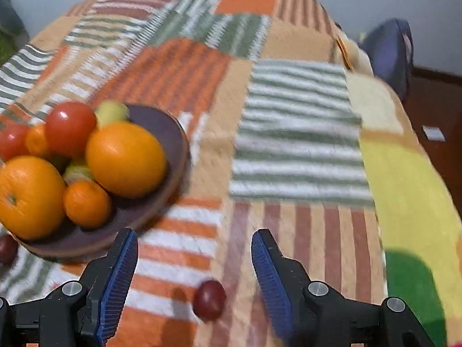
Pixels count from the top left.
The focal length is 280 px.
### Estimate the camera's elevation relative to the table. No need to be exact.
It's 18 centimeters up.

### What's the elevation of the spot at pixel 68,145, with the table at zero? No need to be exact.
It's 5 centimeters up.

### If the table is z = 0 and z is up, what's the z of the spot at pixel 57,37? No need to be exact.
It's 3 centimeters up.

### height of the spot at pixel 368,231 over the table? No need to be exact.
Its height is 0 centimeters.

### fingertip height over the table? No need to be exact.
I'd estimate 6 centimeters.

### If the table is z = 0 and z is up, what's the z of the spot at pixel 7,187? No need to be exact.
It's 6 centimeters up.

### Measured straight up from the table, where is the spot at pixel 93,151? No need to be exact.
It's 5 centimeters up.

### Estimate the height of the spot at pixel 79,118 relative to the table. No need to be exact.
Its height is 6 centimeters.

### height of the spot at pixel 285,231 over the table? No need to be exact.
It's 0 centimeters up.

